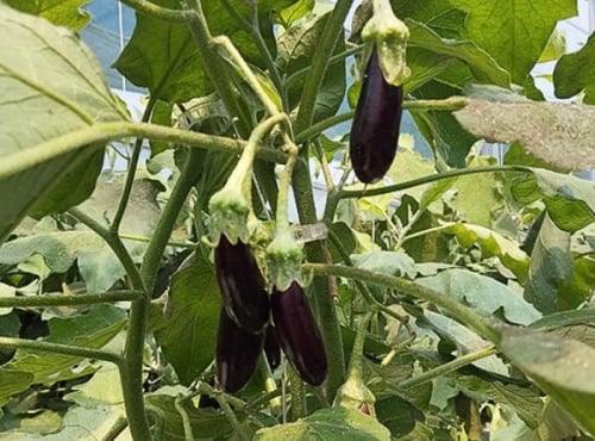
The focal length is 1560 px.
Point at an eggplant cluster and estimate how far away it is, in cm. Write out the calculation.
Location: (257, 324)
Endpoints: (217, 247), (315, 385)
Apparent size = √((315 - 217)² + (385 - 247)²) = 169 px
Real size ≈ 14.8 cm
Depth = focal length × real size / apparent size = 1560 × 14.8 / 169 = 136.6 cm
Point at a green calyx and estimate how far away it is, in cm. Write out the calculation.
Location: (285, 260)
Endpoints: (283, 230), (286, 289)
Apparent size = √((286 - 283)² + (289 - 230)²) = 59 px
Real size ≈ 5.0 cm
Depth = focal length × real size / apparent size = 1560 × 5.0 / 59 = 132.2 cm
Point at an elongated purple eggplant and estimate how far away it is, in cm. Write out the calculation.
Location: (375, 124)
Endpoints: (370, 182), (375, 48)
Apparent size = √((375 - 370)² + (182 - 48)²) = 134 px
Real size ≈ 11.7 cm
Depth = focal length × real size / apparent size = 1560 × 11.7 / 134 = 136.2 cm
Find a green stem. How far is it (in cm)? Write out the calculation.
Location: (418, 292)
Endpoints: (306, 264), (499, 333)
Apparent size = √((499 - 306)² + (333 - 264)²) = 205 px
Real size ≈ 17.5 cm
Depth = focal length × real size / apparent size = 1560 × 17.5 / 205 = 133.2 cm
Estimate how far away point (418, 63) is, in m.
1.795
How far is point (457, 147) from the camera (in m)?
1.963
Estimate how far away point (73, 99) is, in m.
1.256
